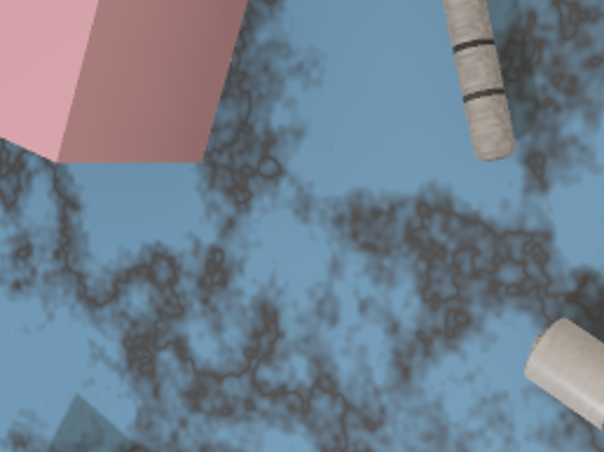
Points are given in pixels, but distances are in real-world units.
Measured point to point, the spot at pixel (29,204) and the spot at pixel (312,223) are 0.060 m apart.
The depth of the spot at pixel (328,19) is 0.219 m.
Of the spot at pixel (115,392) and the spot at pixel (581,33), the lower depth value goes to the spot at pixel (581,33).
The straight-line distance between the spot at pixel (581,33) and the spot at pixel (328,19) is 0.043 m.
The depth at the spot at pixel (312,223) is 0.223 m.
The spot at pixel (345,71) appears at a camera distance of 0.218 m.
